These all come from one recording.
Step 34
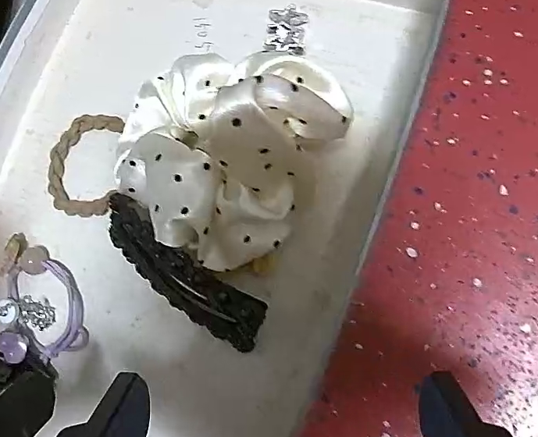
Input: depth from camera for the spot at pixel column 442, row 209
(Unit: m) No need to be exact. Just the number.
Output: 0.17
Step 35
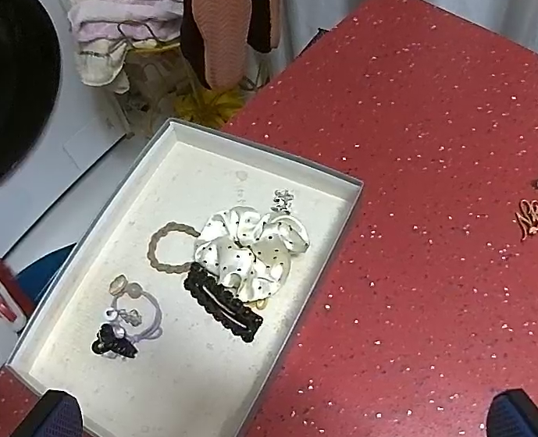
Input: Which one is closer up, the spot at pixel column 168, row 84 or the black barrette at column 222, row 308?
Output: black barrette at column 222, row 308
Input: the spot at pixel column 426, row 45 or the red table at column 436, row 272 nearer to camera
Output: red table at column 436, row 272
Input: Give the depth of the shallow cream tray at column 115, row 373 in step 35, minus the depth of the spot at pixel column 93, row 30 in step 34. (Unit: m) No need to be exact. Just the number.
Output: 0.14
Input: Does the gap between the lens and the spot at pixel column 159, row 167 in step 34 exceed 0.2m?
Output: no
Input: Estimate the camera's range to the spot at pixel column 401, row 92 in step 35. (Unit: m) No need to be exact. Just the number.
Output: 0.52
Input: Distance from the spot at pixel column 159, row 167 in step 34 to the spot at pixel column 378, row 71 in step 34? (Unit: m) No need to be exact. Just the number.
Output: 0.10
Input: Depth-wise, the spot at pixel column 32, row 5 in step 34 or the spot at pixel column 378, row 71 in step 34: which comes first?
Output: spot at pixel column 378, row 71 in step 34
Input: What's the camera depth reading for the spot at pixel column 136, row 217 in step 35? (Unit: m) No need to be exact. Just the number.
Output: 0.46
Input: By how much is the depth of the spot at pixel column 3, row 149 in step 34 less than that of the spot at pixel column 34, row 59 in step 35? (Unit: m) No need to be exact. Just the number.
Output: 0.65
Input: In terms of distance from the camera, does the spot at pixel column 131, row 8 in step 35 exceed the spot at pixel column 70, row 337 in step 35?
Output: yes
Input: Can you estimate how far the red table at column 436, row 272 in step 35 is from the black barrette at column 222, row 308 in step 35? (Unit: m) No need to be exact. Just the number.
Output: 0.19
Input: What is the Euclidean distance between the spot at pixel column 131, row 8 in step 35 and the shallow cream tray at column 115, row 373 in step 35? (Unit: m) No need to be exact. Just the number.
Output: 0.60
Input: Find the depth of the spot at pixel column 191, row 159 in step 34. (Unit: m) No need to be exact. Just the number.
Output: 0.15
